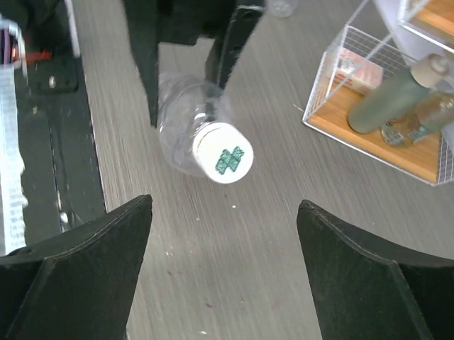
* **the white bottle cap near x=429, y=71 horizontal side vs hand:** Right.
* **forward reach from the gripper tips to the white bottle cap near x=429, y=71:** 28.5 centimetres.
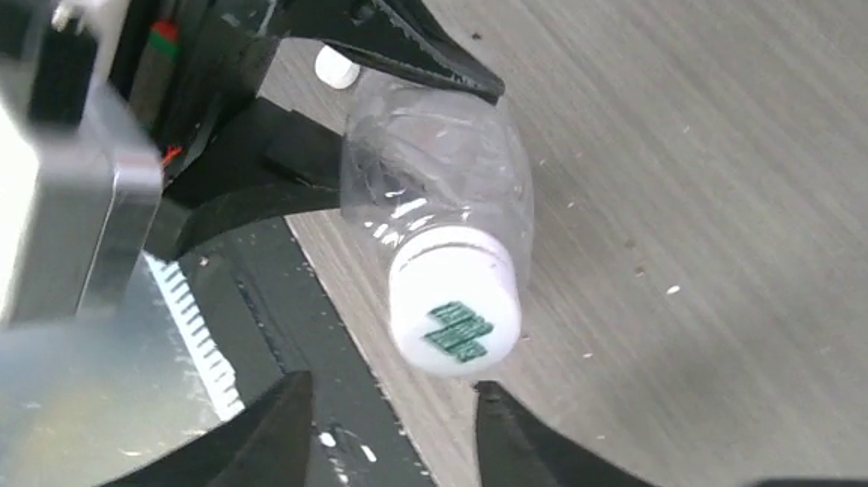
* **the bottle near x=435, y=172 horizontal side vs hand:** Right.
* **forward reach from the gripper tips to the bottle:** 5.2 centimetres.
